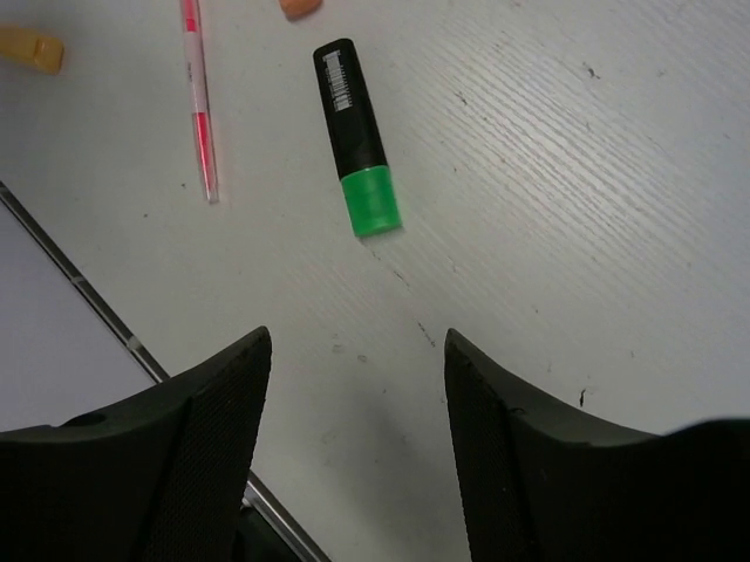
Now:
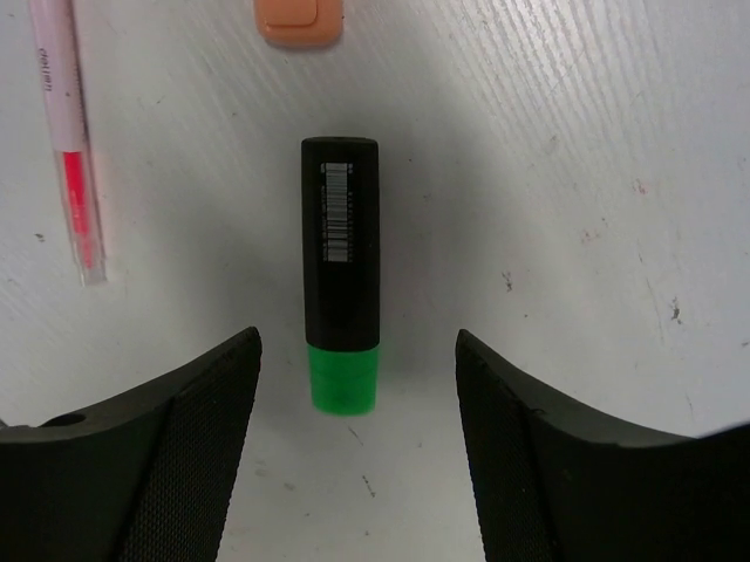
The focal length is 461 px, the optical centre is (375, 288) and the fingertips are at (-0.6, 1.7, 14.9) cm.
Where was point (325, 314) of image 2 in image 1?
[344, 148]
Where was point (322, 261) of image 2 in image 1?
[335, 112]
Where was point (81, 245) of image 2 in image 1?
[204, 171]
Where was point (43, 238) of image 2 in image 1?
[185, 186]
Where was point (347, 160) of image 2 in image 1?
[336, 49]
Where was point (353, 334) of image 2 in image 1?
[364, 155]
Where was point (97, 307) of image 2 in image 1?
[214, 224]
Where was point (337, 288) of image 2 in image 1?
[347, 127]
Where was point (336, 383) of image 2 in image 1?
[363, 199]
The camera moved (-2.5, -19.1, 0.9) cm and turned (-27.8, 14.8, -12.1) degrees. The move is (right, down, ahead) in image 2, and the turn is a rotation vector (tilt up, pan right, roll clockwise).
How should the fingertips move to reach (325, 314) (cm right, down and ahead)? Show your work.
Match in image 1: (344, 148)
Lens distortion: small
With the camera's turn undone = (344, 148) rotated by (27.8, -14.8, 12.1) degrees = (258, -208)
Disparity in y = -208 - 314 = -522 px
Pixels from centre = -208 - 288 = -496 px
Depth = (focal length * move down - pixels from centre * move ahead) / disparity = (461 * (-19.1) - (-496) * 0.9) / (-522) = (-8805.1 - (-446.4)) / (-522) = -8358.7 / (-522) = 16.0 cm
Right of the camera = (x - centre x) * depth / focal length = (325 - 375) * 16.0 / 461 = -1.7 cm
Down from the camera = (y - centre y) * depth / focal length = (314 - 288) * 16.0 / 461 = 0.9 cm
From the fingertips = (right, down, depth) - fingertips = (-1.7, 0.9, 16.0) - (-0.6, 1.7, 14.9) = (-1.1, -0.8, 1.1) cm
Between the fingers? maybe
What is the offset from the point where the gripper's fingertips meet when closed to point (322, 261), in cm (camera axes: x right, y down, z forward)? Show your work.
Match in image 1: (335, 112)
Lens distortion: small
With the camera's turn undone = (335, 112) rotated by (27.8, -14.8, 12.1) degrees = (252, -286)
Disparity in y = -286 - 261 = -547 px
Pixels from centre = -286 - 288 = -574 px
Depth = (focal length * move down - pixels from centre * move ahead) / disparity = (461 * (-19.1) - (-574) * 0.9) / (-547) = (-8805.1 - (-516.6)) / (-547) = -8288.5 / (-547) = 15.2 cm
Right of the camera = (x - centre x) * depth / focal length = (322 - 375) * 15.2 / 461 = -1.7 cm
Down from the camera = (y - centre y) * depth / focal length = (261 - 288) * 15.2 / 461 = -0.9 cm
From the fingertips = (right, down, depth) - fingertips = (-1.7, -0.9, 15.2) - (-0.6, 1.7, 14.9) = (-1.1, -2.6, 0.3) cm
Between the fingers? no
